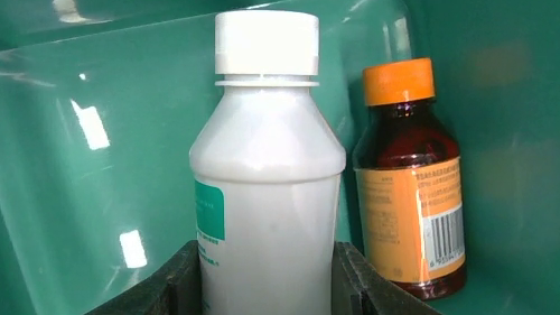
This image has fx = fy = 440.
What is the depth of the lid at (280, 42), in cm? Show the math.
Actual size ≈ 2.7 cm
Edges: (215, 41), (319, 43)
Size in pixels = √((319 − 215)² + (43 − 41)²) = 104 px
Depth = focal length × actual size ÷ size in pixels = 440 × 2.7 ÷ 104 = 11.4 cm
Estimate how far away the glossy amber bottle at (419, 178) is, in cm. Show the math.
Actual size ≈ 4.0 cm
Edges: (358, 182), (459, 176)
Size in pixels = √((459 − 358)² + (182 − 176)²) = 101 px
Depth = focal length × actual size ÷ size in pixels = 440 × 4.0 ÷ 101 = 17.4 cm
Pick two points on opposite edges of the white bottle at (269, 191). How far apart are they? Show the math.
Actual size ≈ 3.9 cm
Edges: (196, 191), (337, 191)
Size in pixels = 337 − 196 = 141 px
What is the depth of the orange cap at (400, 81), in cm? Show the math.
Actual size ≈ 2.7 cm
Edges: (364, 86), (433, 78)
Size in pixels = √((433 − 364)² + (86 − 78)²) = 69 px
Depth = focal length × actual size ÷ size in pixels = 440 × 2.7 ÷ 69 = 17.2 cm
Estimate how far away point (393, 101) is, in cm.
17.1
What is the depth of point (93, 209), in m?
0.201
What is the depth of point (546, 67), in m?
0.126
